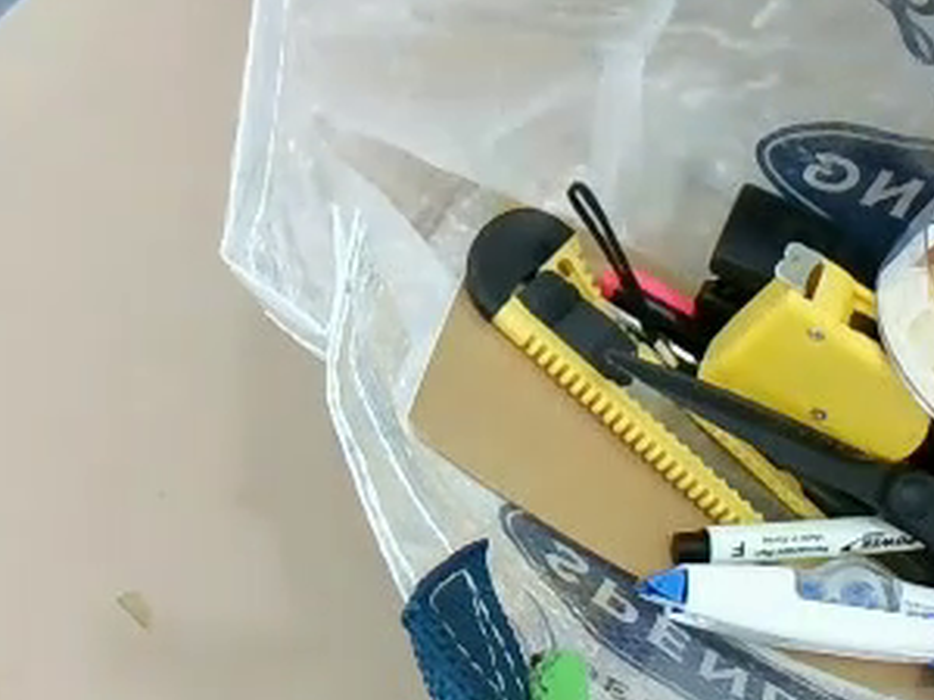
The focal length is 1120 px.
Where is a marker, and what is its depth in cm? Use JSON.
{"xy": [845, 608], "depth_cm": 22.2}
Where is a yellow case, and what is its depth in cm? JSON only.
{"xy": [798, 353], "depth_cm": 20.3}
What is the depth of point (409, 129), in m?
0.211
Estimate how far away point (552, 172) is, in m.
0.219
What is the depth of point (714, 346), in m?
0.217
